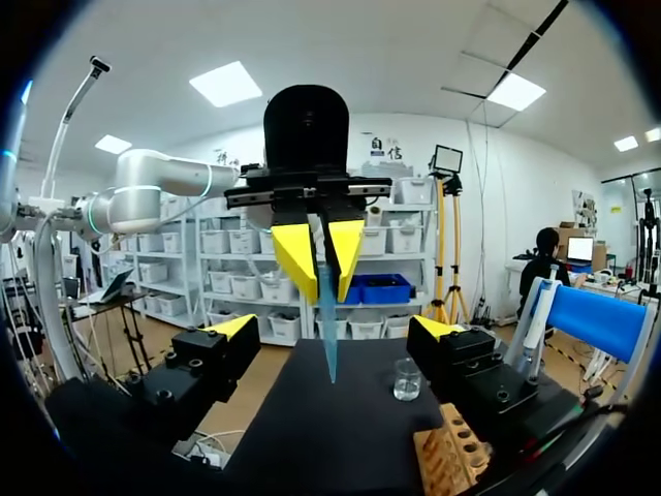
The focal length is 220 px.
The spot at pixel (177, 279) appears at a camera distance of 2.526 m.
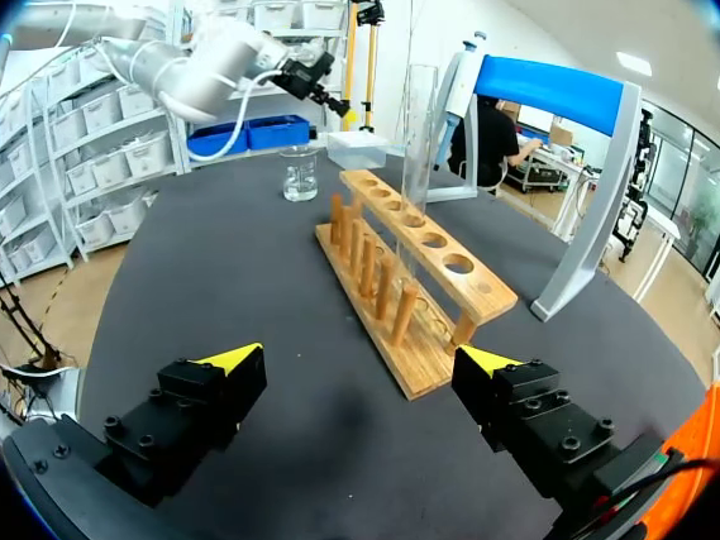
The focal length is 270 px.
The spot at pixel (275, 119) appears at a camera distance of 1.844 m.
